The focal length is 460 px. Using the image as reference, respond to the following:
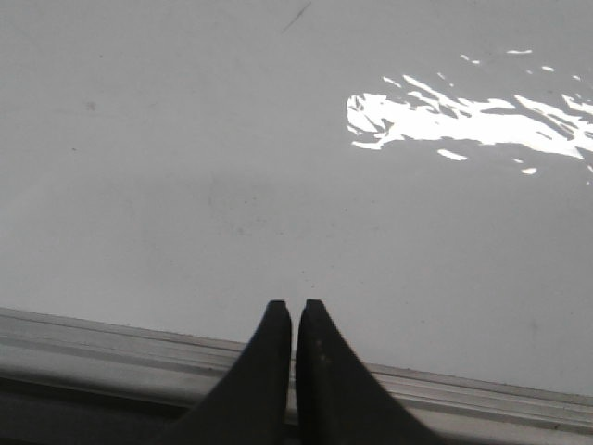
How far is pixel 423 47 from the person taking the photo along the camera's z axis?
184mm

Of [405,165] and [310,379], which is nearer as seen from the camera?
[310,379]

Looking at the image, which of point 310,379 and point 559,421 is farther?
point 559,421

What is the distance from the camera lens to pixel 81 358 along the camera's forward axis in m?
0.162

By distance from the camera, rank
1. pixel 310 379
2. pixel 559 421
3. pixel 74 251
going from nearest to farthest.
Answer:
pixel 310 379, pixel 559 421, pixel 74 251

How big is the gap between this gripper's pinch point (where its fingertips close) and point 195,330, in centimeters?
6.1

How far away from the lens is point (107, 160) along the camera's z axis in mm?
179

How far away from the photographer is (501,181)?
0.559 ft

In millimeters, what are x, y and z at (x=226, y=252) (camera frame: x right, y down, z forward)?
(-26, 18, 170)

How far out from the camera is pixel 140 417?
15.9cm

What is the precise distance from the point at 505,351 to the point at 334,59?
0.411 ft

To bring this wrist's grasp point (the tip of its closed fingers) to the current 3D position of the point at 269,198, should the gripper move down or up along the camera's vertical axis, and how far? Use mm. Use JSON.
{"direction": "up", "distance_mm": 35}

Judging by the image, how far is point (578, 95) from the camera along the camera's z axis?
0.579 feet

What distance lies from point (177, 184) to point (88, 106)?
0.163ft

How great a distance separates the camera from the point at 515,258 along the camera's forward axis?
0.164 metres

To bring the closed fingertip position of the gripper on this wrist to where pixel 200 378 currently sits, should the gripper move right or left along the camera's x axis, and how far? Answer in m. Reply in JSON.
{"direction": "left", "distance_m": 0.033}

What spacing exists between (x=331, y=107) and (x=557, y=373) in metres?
0.123

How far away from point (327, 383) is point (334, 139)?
4.51 inches

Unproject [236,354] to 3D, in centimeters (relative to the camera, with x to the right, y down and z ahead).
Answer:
(-2.1, 5.3, 16.1)

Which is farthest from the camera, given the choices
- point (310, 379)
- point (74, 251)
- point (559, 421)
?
point (74, 251)

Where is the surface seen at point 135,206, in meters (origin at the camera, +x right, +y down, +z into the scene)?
(-0.062, 0.001, 0.175)

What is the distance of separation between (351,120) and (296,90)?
0.083 feet

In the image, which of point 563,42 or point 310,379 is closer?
point 310,379

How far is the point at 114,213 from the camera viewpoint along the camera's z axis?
175 millimetres

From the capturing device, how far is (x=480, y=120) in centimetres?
17.6

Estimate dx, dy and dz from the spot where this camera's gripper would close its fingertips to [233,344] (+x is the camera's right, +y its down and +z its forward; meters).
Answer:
(-0.022, 0.017, 0.047)
